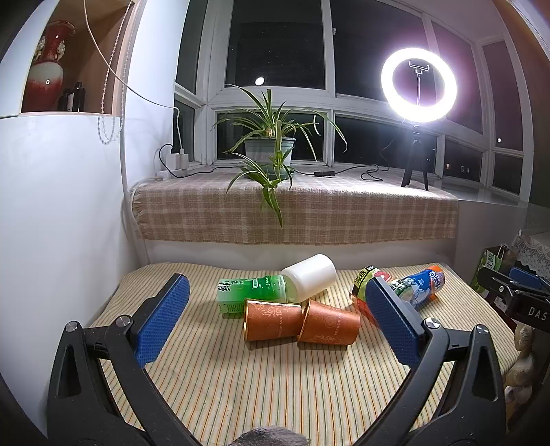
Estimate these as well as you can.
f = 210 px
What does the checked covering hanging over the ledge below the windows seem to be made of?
It seems to be made of woven fabric.
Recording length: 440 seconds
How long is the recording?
The recording is 440 seconds long.
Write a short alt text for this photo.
A robot gripper's view of a room with several colourful cylindrical items lying on a striped surface in front of dark windows.
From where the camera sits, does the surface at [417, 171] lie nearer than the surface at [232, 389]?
Nope
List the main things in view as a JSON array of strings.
["ring light", "tripod", "potted plant", "windows", "checked cloth", "striped surface", "cylindrical items", "vase", "beaded chain", "gripper fingers with blue pads"]
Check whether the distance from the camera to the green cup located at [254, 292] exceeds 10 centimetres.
Yep
